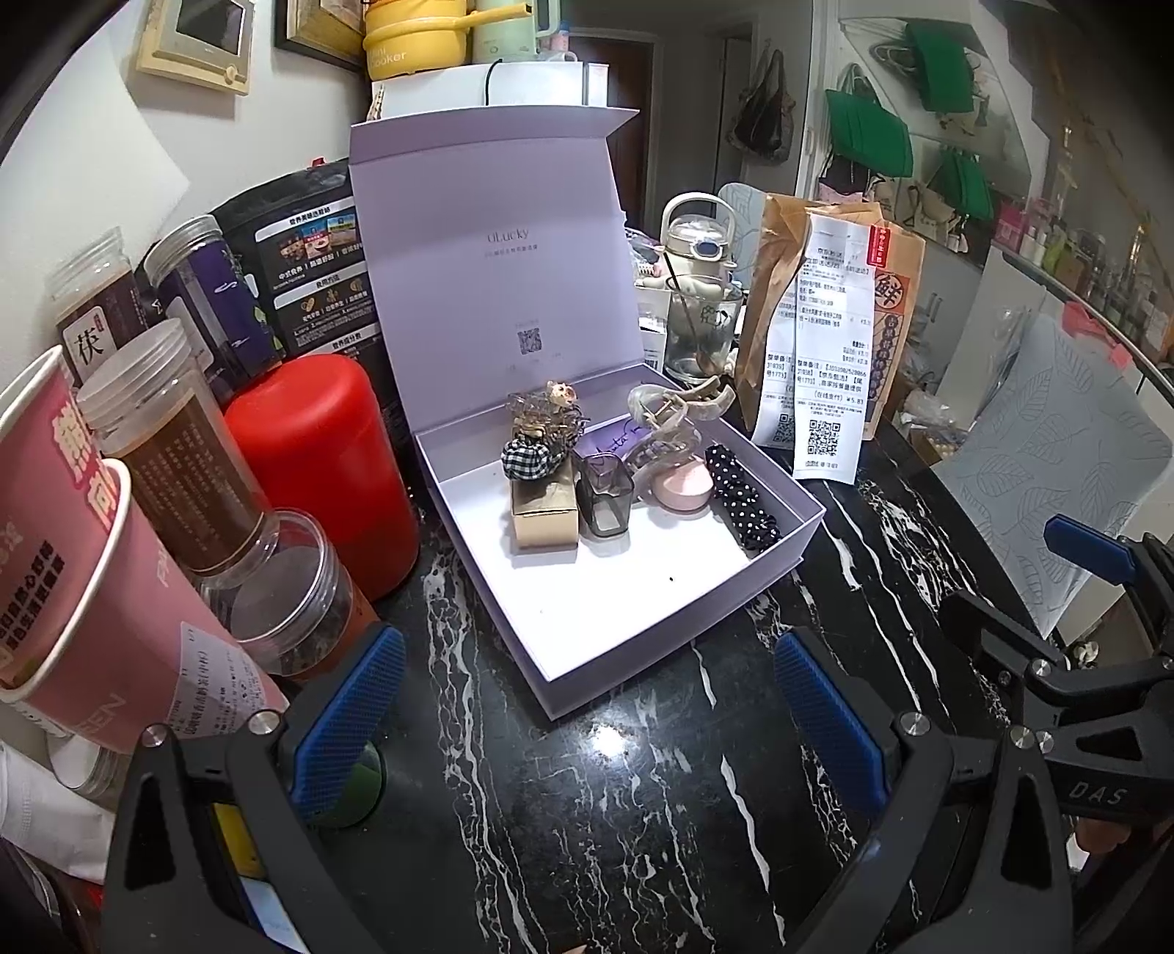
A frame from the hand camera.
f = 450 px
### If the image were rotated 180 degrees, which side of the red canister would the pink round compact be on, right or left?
left

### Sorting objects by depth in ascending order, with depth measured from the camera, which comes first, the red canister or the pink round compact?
the red canister

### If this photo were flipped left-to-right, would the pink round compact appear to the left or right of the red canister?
left

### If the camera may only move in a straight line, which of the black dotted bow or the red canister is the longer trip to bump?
the black dotted bow

